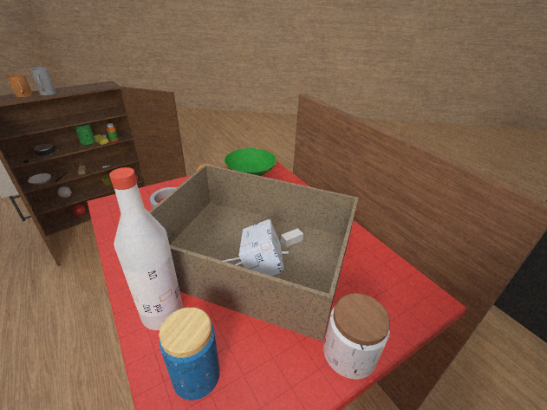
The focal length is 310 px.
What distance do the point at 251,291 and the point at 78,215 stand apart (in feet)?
5.87

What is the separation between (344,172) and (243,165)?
1.108 ft

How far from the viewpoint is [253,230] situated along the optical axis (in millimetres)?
662

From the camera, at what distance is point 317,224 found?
2.561ft

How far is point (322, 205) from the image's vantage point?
2.442ft

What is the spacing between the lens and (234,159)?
1047 millimetres

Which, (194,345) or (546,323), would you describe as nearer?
(194,345)

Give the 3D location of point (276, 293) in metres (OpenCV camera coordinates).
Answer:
(0.006, 0.148, 0.516)

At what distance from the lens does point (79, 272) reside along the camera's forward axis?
156.0 cm

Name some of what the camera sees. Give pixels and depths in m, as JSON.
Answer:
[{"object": "jar", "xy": [190, 353], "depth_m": 0.390}, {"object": "box", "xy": [261, 249], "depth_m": 0.570}, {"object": "bowl", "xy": [250, 161], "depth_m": 1.067}, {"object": "block", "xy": [291, 237], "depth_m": 0.728}]

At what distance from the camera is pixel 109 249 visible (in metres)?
0.71

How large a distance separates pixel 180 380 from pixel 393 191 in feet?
2.21

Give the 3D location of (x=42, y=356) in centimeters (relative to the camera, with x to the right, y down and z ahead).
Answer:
(-90.2, 59.4, 121.2)

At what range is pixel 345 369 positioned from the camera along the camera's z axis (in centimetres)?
47.9

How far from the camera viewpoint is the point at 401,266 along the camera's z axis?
69.8cm

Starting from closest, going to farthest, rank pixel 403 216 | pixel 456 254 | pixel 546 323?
pixel 456 254
pixel 403 216
pixel 546 323

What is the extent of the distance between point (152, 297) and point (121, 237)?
122mm

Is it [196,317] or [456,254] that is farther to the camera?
[456,254]
